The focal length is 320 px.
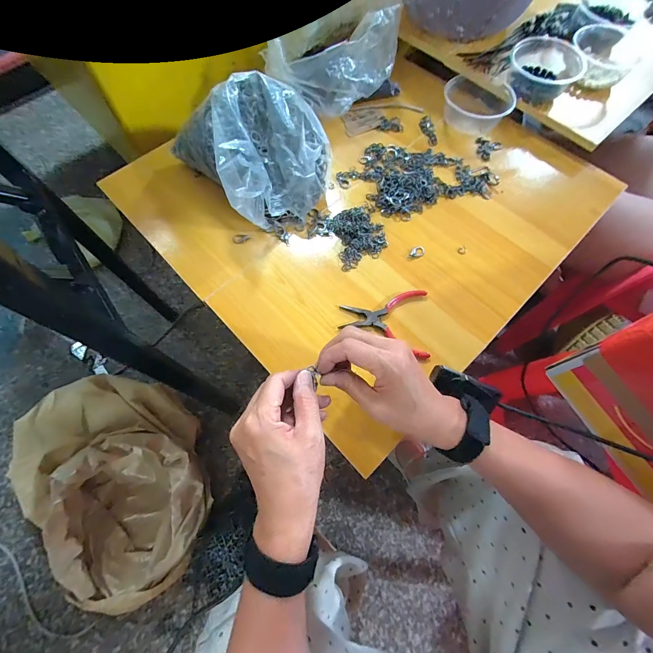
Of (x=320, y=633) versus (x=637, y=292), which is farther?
(x=637, y=292)

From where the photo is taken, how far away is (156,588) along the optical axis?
66.0 cm

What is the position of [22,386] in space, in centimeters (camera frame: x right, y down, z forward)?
(-82.7, 16.2, 87.0)

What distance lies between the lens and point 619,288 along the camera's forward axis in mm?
628

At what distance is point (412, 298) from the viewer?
0.418 metres

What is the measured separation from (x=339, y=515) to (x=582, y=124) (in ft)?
2.996

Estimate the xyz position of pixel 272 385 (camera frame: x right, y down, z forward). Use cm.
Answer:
(-4.6, 5.0, 27.3)

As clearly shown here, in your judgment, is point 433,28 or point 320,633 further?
point 433,28

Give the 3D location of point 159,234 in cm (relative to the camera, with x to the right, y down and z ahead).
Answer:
(-24.4, -13.4, 46.7)

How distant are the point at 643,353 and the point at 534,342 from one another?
0.691m

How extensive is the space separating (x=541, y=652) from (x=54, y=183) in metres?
1.752

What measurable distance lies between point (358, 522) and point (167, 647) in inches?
18.31

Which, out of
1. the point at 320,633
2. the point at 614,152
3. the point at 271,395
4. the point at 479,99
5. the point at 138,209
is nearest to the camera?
the point at 271,395

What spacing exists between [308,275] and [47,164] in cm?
141.4

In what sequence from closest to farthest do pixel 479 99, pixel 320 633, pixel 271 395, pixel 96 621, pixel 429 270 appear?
pixel 271 395, pixel 320 633, pixel 429 270, pixel 479 99, pixel 96 621

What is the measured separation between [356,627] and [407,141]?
96.5cm

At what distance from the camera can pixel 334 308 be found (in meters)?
0.415

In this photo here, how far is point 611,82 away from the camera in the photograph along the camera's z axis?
0.531m

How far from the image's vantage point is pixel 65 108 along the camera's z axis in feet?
4.460

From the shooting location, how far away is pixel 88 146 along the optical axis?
132.8 cm

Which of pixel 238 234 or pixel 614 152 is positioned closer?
pixel 238 234

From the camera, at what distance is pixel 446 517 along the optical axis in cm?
49.6

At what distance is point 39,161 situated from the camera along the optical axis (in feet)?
3.990
